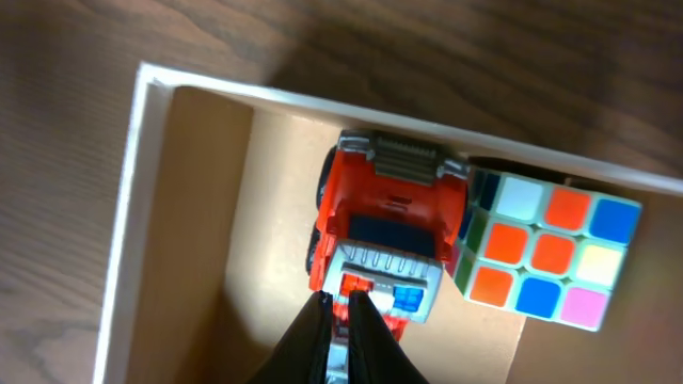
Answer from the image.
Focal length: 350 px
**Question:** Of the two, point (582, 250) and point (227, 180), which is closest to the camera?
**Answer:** point (582, 250)

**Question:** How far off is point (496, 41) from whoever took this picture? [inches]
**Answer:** around 7 inches

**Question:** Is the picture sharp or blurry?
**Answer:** Somewhat blurry

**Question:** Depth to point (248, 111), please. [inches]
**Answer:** around 7 inches

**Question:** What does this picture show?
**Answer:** It shows a close view from above of a box on a wooden surface with a couple of toys inside, and dark gripper tips at the bottom edge.

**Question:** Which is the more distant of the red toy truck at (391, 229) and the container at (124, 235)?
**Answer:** the red toy truck

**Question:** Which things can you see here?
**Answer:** A red toy vehicle, a colorful puzzle cube, a box, a wooden surface and dark gripper tips.

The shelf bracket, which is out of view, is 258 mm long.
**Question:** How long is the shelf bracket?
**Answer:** 258 mm

